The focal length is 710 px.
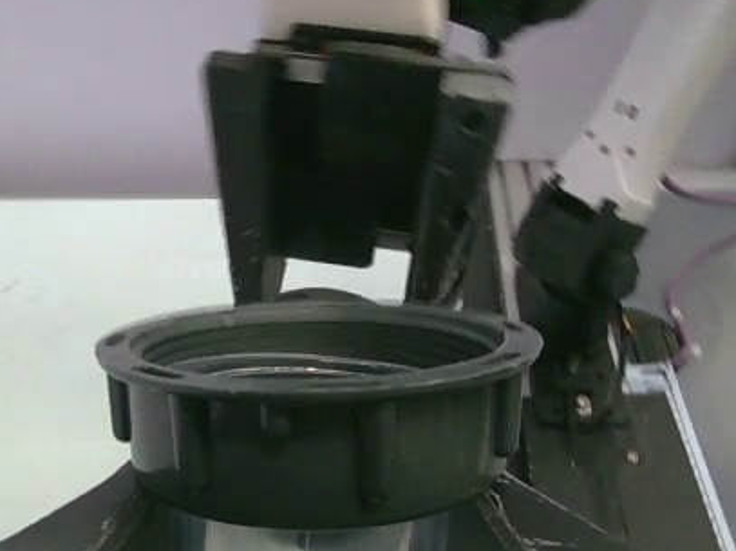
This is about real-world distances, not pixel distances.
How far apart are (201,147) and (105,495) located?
788mm

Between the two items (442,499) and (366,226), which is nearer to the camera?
(442,499)

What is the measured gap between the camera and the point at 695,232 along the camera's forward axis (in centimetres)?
73.2

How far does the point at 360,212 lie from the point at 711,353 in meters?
0.465

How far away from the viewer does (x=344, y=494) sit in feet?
0.303

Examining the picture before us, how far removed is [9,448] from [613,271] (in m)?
0.477

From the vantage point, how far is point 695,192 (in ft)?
2.583

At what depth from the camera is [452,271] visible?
0.802 ft

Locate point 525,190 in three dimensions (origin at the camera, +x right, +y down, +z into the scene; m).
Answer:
(0.170, -0.091, 0.804)

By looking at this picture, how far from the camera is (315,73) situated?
0.227 metres

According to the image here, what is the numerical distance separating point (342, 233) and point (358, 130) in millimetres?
36

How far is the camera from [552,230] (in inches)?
20.95

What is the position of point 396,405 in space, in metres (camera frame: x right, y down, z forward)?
(0.004, 0.017, 0.092)

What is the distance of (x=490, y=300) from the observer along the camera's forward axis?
67.5cm

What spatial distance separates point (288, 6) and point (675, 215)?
629mm

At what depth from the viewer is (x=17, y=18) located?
30.17 inches

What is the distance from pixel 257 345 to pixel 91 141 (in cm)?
79.1

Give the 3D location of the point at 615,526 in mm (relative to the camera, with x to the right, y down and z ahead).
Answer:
(165, 168, 474)

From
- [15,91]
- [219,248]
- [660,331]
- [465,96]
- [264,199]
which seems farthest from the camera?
[15,91]

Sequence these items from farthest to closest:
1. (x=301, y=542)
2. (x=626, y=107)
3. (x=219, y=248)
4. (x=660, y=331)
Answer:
(x=219, y=248) > (x=660, y=331) > (x=626, y=107) > (x=301, y=542)

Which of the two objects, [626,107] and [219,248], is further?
[219,248]

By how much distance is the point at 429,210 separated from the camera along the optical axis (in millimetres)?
234
